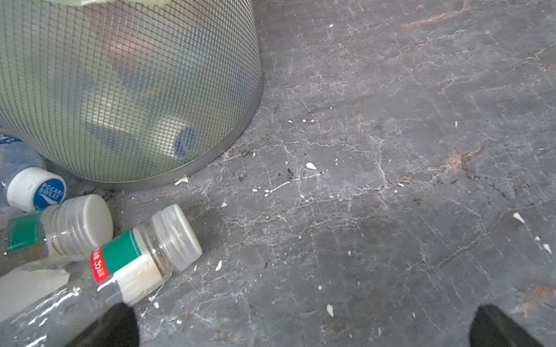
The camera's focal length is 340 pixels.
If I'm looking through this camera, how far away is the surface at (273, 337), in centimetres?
Roughly 23.9 cm.

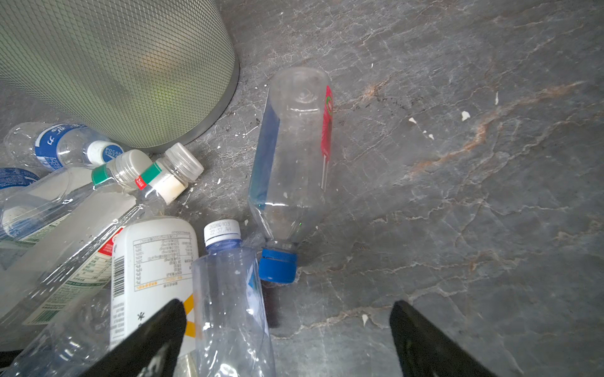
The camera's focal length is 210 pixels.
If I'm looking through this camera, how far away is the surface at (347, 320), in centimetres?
Roughly 17.7 cm.

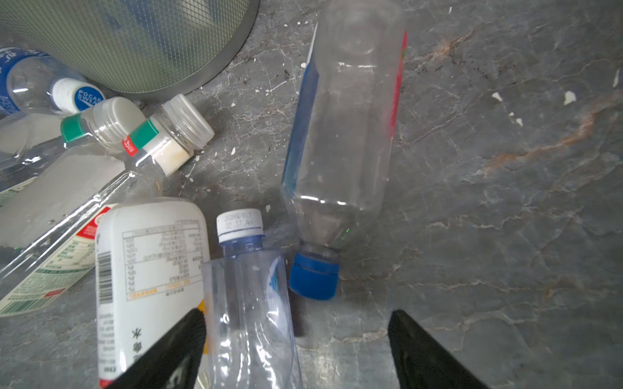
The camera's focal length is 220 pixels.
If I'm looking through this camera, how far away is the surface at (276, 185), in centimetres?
Roughly 19.1 cm.

